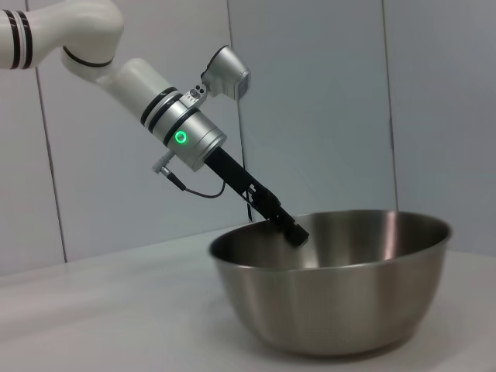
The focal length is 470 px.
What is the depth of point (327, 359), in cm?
39.6
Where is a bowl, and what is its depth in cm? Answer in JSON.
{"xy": [352, 292], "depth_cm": 35.6}
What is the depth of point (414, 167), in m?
0.713
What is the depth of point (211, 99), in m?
1.001
